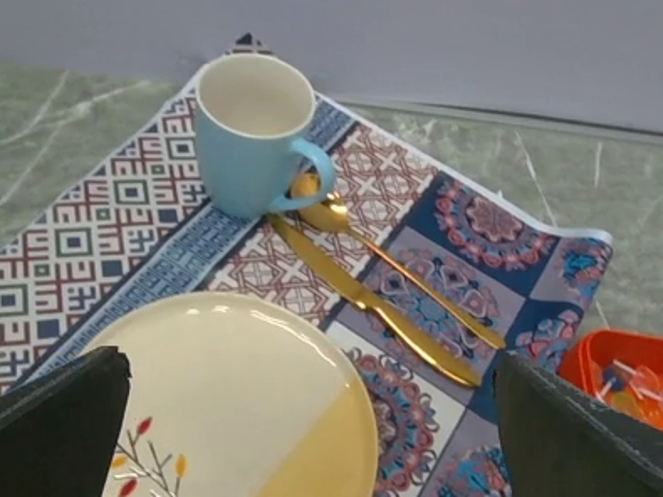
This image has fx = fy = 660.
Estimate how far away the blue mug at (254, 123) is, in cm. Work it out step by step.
Actual size ≈ 11.7 cm
Edge pixels: (236, 53), (277, 211)
Size in pixels = √((277 − 236)² + (211 − 53)²) = 163 px
Distance from the camera = focal length × actual size / size in pixels = 660 × 11.7 / 163 = 47.4 cm
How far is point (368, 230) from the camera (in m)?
0.540
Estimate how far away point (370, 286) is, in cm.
51.1
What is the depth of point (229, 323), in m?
0.461
